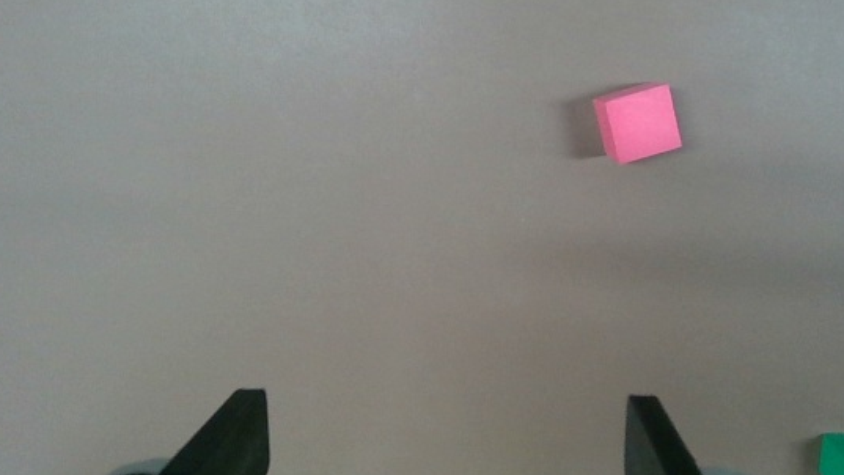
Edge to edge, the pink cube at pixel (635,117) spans 0.068 metres.
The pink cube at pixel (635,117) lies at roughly 0.549 metres from the camera.
